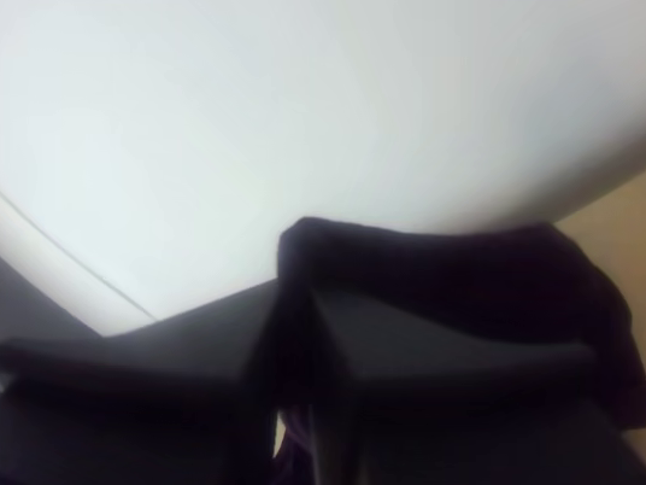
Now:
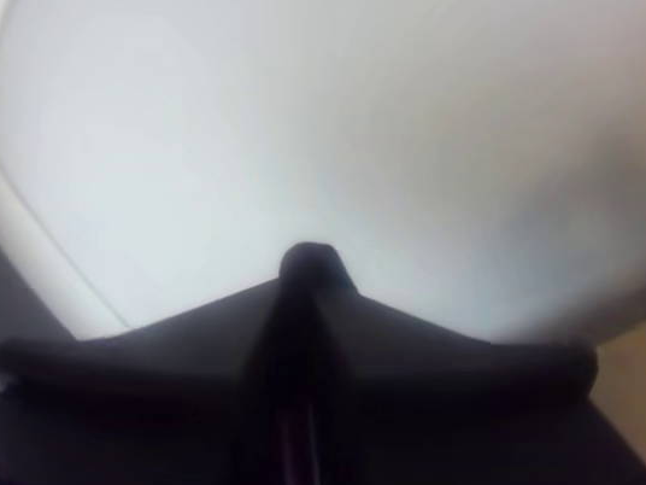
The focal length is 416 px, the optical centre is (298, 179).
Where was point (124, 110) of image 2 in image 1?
[32, 31]
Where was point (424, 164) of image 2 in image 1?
[339, 28]
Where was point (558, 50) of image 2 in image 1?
out of view
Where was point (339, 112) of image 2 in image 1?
out of view
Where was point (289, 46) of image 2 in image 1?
out of view
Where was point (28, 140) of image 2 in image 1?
out of view
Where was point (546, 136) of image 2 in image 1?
out of view
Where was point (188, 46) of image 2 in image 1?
out of view
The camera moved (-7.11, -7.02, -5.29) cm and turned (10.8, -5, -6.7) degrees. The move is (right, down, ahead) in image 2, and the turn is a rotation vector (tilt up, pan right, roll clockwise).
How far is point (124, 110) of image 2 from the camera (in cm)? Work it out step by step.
Same point in image 1: (32, 31)
Lens distortion: too large to triangulate
Depth by eye ≈ 79.3 cm
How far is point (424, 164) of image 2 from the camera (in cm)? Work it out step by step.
Same point in image 1: (339, 28)
Lens distortion: too large to triangulate
Depth by eye ≈ 62.0 cm
